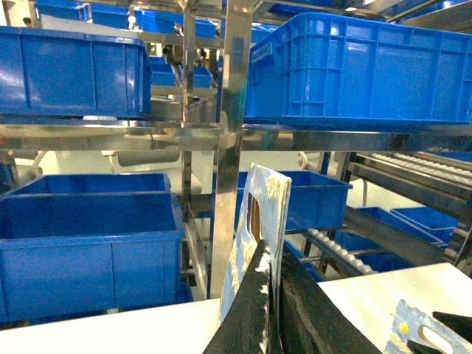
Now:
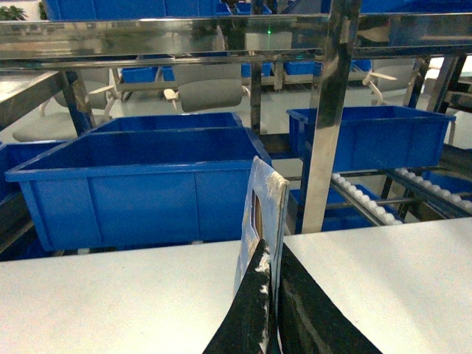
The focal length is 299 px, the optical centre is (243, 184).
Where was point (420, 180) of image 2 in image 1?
[326, 240]
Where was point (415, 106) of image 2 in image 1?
[326, 172]
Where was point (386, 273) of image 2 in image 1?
hidden
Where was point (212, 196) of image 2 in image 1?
[129, 265]
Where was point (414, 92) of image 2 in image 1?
[324, 161]
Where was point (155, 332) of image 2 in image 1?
out of view
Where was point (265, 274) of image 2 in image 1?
on the gripper
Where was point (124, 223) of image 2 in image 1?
[35, 295]
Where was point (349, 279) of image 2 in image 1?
hidden
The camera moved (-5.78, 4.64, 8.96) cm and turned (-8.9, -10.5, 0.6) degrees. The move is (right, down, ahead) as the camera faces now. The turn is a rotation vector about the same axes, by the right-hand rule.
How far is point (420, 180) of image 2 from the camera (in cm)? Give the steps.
In image 1: (326, 240)
Lens distortion: small
Corrected for the turn = (326, 240) rotated by (8.9, 10.5, -0.6) degrees = (387, 194)
Disparity in x = 387 - 420 = -33 px
Pixels from centre = 387 - 243 = 144 px
Depth = (focal length * move right - pixels from centre * move ahead) / disparity = (299 * (-5.78) - 144 * 8.96) / (-33) = (-1728.22 - 1290.24) / (-33) = -3018.46 / (-33) = 91.5 cm
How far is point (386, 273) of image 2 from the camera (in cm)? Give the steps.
In image 1: hidden, so can't triangulate
Depth by eye ≈ 48.4 cm
